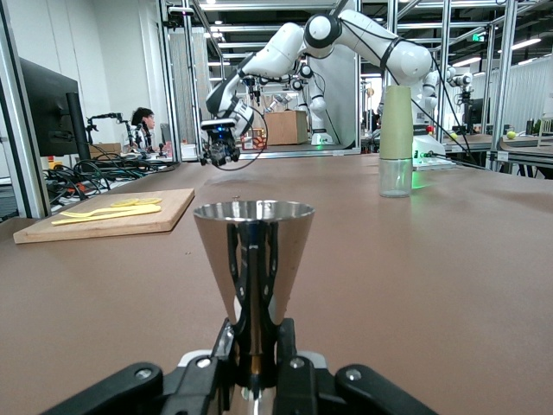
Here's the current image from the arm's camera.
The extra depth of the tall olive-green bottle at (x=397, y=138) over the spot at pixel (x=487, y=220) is 171 mm.
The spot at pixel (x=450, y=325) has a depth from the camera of 261 mm.
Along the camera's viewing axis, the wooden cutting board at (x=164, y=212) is 613 mm out.
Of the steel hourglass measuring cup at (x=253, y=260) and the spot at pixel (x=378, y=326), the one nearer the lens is the steel hourglass measuring cup at (x=253, y=260).
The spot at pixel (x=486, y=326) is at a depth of 257 mm.
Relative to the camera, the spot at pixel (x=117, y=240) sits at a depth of 514 mm.
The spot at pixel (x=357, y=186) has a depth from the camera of 888 mm.
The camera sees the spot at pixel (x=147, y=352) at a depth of 245 mm.
